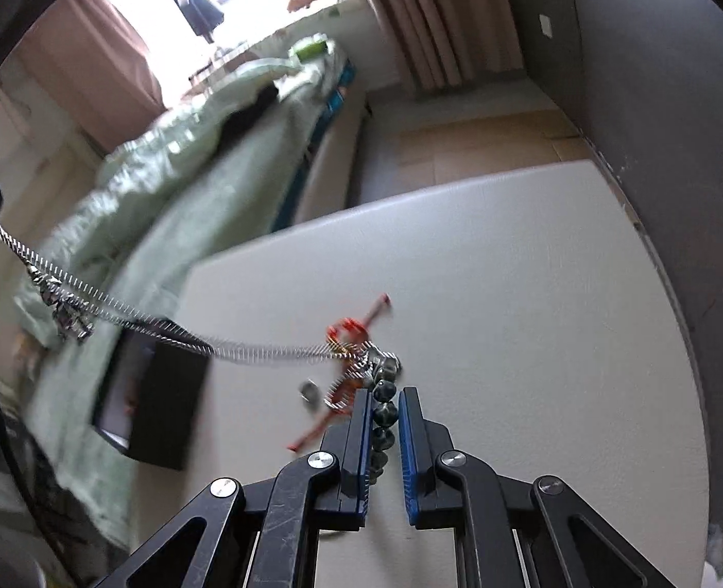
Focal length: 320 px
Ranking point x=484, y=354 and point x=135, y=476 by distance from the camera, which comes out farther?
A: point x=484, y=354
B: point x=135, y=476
B: point x=135, y=476

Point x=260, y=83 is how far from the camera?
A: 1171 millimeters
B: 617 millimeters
B: 617 millimeters

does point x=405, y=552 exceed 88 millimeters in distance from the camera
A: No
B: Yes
B: Yes

